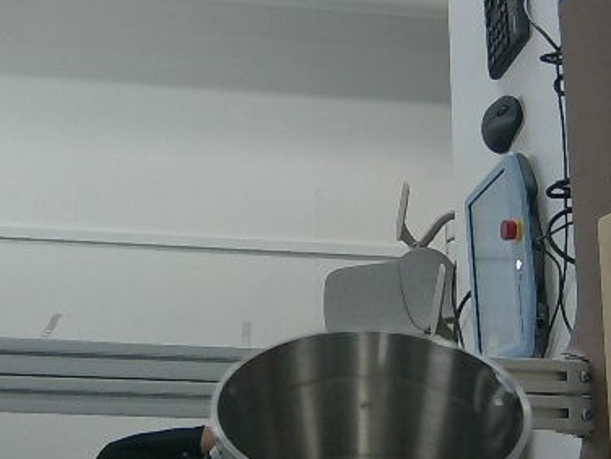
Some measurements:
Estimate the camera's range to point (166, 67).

Around 2.787 metres.

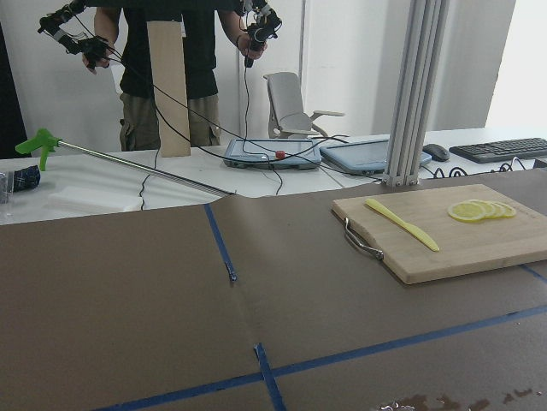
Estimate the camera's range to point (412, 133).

Around 0.755 metres.

